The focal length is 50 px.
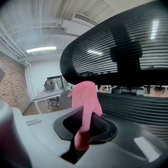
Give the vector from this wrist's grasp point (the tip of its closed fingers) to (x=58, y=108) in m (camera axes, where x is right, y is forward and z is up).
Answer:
(-0.998, 1.594, -0.904)

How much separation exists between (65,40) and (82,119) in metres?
3.042

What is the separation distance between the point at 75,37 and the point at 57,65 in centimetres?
207.9

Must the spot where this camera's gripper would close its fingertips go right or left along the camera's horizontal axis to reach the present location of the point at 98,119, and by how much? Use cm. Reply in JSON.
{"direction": "right", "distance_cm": 2.4}

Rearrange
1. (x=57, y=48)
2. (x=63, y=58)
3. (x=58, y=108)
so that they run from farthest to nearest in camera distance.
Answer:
(x=57, y=48) > (x=58, y=108) > (x=63, y=58)

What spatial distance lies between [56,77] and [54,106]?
196.6 centimetres

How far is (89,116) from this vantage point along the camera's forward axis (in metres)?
0.089

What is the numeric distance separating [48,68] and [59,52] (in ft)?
3.860

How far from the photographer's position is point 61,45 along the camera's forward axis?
7.377 feet

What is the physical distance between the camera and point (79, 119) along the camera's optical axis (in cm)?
8.2

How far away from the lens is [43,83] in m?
2.628

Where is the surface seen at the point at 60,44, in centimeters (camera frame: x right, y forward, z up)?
(-128.2, 213.2, 212.5)

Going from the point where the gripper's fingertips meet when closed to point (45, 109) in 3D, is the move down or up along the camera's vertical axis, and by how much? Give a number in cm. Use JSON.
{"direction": "down", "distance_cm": 100.1}

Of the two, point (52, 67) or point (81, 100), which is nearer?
point (81, 100)

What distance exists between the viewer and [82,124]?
8.7 cm

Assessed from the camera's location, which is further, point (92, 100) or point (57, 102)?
point (57, 102)

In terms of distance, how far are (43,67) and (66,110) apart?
3.638 m

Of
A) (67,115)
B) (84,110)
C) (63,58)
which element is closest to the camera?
(67,115)

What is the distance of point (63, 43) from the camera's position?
2.129 metres

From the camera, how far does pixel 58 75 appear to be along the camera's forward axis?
10.128ft

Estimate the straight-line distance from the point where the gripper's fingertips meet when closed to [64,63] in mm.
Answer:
128

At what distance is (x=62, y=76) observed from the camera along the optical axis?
332.1cm

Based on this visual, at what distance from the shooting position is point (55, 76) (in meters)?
3.011

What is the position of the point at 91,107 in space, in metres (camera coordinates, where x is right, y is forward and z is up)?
(0.015, 0.093, -0.047)

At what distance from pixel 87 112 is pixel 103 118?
34mm

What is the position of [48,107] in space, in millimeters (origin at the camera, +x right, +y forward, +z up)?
(-1540, 1788, -1025)

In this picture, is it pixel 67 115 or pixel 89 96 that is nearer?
pixel 67 115
